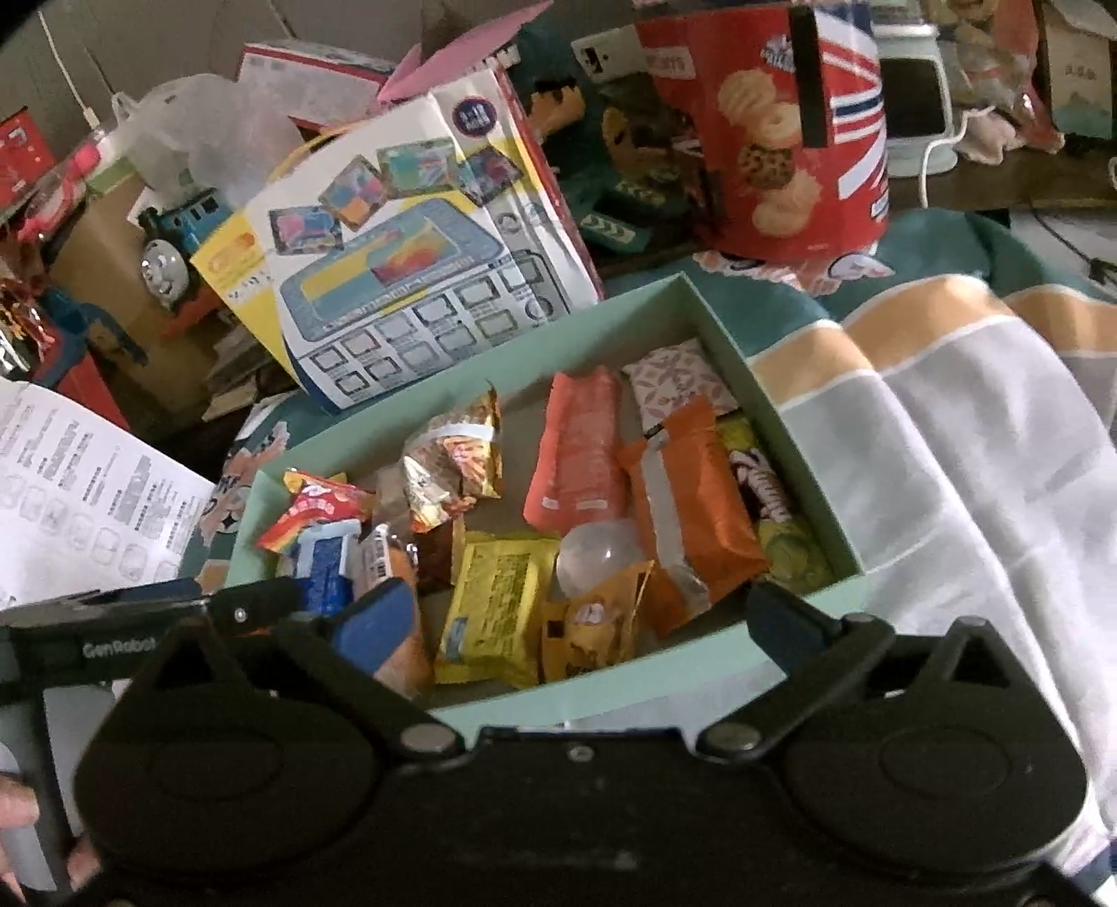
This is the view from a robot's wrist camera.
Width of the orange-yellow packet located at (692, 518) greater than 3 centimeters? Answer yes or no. Yes.
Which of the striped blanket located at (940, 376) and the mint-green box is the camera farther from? mint-green box
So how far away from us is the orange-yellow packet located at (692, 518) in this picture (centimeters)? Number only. 24.1
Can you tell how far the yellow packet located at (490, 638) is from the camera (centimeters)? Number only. 25.7
